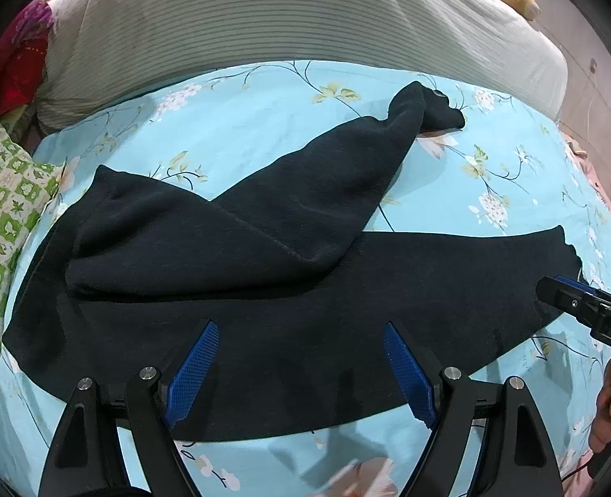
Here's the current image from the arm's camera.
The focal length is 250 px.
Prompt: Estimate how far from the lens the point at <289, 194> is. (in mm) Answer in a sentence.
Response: Judging by eye, the point at <289, 194> is 224 millimetres from the camera.

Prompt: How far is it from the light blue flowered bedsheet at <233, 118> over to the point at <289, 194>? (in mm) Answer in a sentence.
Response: A string stretched from the light blue flowered bedsheet at <233, 118> to the point at <289, 194> would measure 157 millimetres.

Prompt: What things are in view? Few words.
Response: Dark garment, floral sheet, striped bolster, green patterned cloth, red cloth, grippers, part of a hand

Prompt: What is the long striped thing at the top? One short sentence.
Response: It looks like a bolster or long cushion.

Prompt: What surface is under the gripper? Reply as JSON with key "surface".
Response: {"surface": "light blue floral sheet"}

